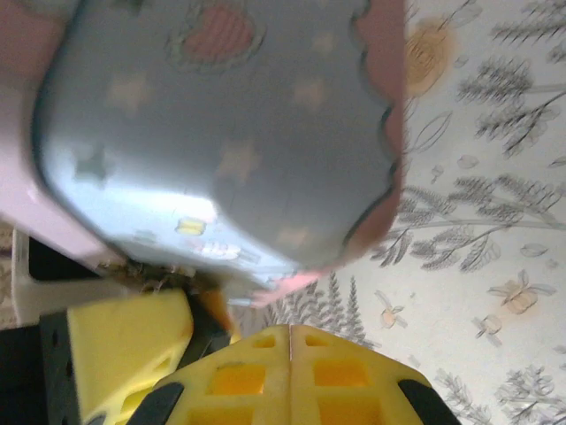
extra depth of the spot at pixel (429, 50) over the spot at pixel (80, 18): 87 millimeters
more distant of the spot at pixel (414, 231) / the spot at pixel (484, 312): the spot at pixel (414, 231)
the spot at pixel (403, 292) depth from viewpoint: 156 millimeters
the spot at pixel (429, 370) distance from viewpoint: 144 millimeters
